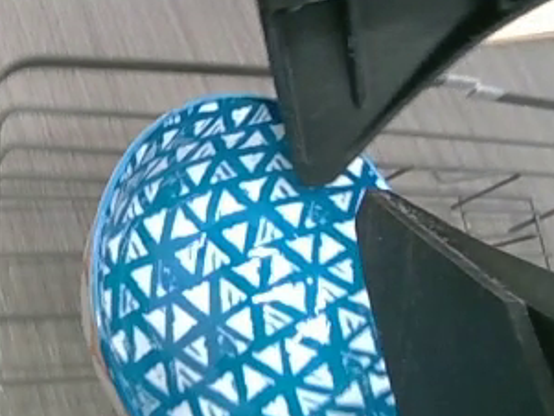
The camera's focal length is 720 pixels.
Q1. how far away is pixel 490,186 from the camera in this shot
Round it.
A1. About 54 cm

Q2. how far away is pixel 372,396 from the camera in this shot
Round it.
A2. About 24 cm

Q3. how far away is pixel 497,243 from the camera in this shot
Round it.
A3. About 53 cm

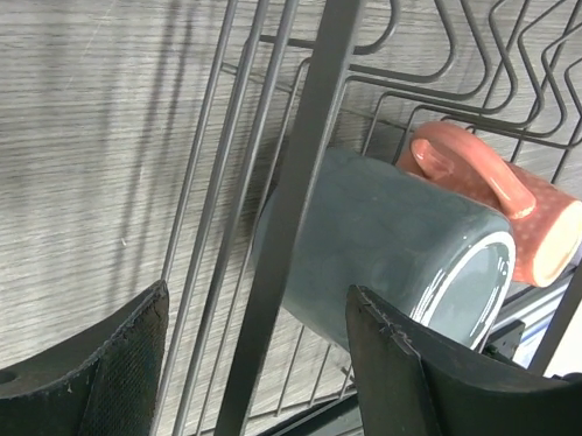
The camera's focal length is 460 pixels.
Q4. how far away is pixel 500,14 from the camera in this shot
Round it.
A4. About 32 cm

Q5. how far away is pixel 301,203 from the camera in this shot
Round it.
A5. About 10 cm

Q6. how far away is pixel 426,347 from the camera in this shot
Round it.
A6. About 9 cm

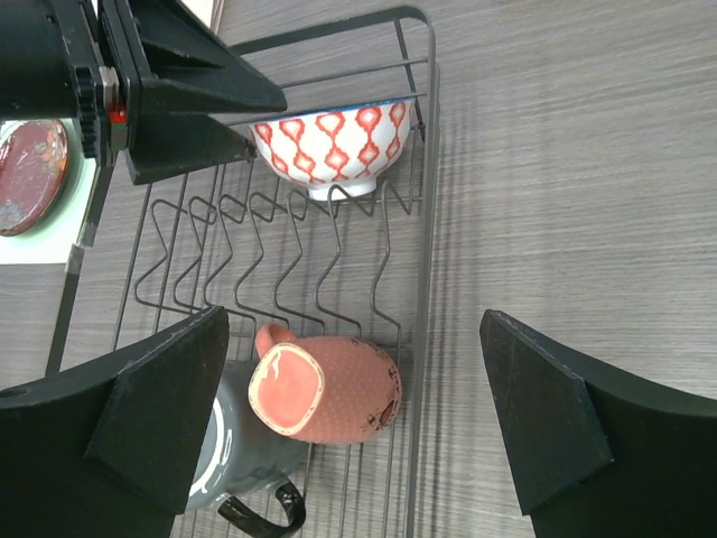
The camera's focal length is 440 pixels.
Q7. how far away is pixel 205,37 from the camera in this shot
Round it.
A7. About 23 cm

Q8. how far away is pixel 468,420 from the camera in this shot
Round it.
A8. About 29 cm

Q9. how far away is pixel 68,314 from the camera in this shot
Round it.
A9. About 31 cm

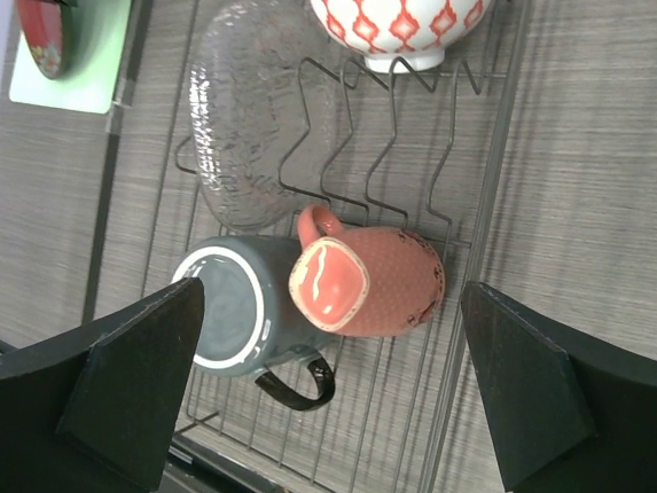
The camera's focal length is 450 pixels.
Q10. how far away is pixel 620,310 from the camera in this shot
Round it.
A10. About 26 cm

Q11. how far away is pixel 85,370 from the camera in this shot
Round it.
A11. About 8 cm

Q12. how far away is pixel 386,463 from the camera in this shot
Round it.
A12. About 32 cm

